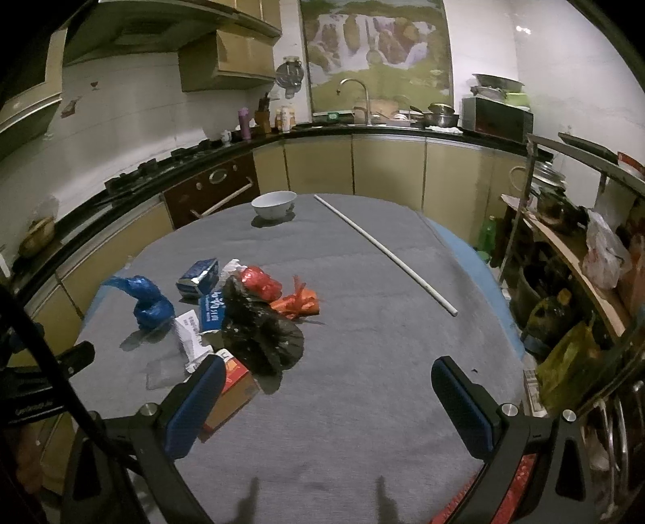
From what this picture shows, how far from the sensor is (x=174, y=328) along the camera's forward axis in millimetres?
348

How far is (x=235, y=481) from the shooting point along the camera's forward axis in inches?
6.92

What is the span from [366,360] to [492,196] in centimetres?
147.3

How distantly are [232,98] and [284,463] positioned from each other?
2.26 meters

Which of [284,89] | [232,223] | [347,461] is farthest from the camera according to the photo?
[284,89]

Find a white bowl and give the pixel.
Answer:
(274, 204)

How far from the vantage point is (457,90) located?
1.23 m

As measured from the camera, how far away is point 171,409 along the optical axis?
0.06 meters

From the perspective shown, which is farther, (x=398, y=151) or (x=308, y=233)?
(x=398, y=151)

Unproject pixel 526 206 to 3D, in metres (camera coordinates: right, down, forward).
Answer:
(0.760, -0.296, 0.680)

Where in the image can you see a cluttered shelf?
[572, 249]

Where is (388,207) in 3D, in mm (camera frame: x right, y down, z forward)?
(170, -209, 643)

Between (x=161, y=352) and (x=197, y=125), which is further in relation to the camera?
(x=197, y=125)

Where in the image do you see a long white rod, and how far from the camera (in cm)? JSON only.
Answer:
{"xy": [383, 249], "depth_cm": 46.9}

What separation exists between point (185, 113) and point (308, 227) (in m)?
1.43

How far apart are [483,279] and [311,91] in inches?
79.76

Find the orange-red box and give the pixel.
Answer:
(229, 387)

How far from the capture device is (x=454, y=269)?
0.40 metres

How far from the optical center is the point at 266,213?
58.8 cm

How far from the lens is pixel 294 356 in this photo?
27.4cm

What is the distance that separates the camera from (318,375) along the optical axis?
276 millimetres
